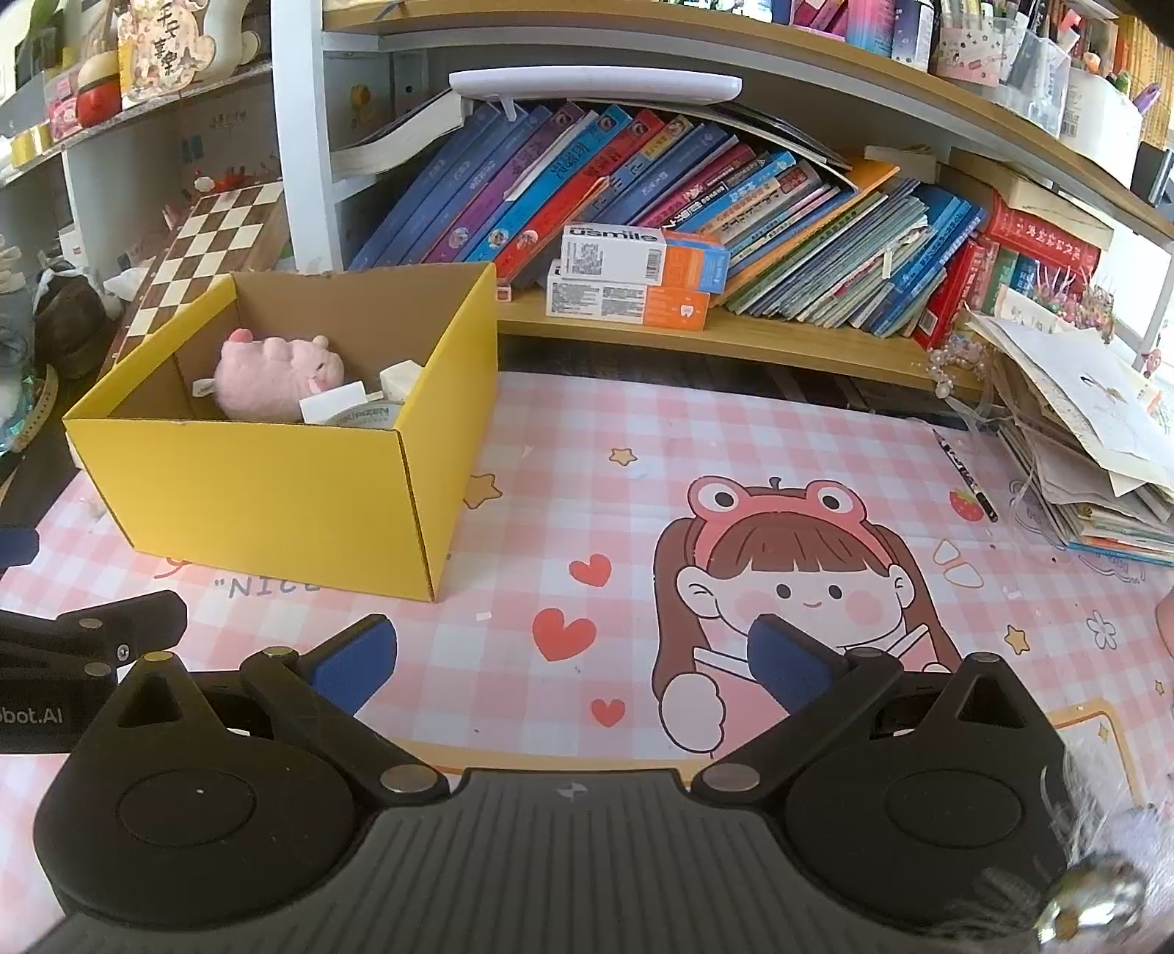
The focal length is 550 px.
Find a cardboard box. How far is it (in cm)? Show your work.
Position in the image: (629, 303)
Opposite edges: (546, 286), (704, 321)
Apparent size = √((704 - 546)² + (321 - 286)²) = 162 px
Physical size ≈ 14.5 cm
Depth = focal length × physical size / apparent size = 550 × 14.5 / 162 = 49.2 cm
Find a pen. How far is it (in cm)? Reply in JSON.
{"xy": [984, 501], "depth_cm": 38.3}
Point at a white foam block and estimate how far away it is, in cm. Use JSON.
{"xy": [323, 405], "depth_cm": 36.9}
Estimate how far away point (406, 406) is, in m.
0.23
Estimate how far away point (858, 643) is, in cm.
28.5
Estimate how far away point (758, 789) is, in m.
0.05
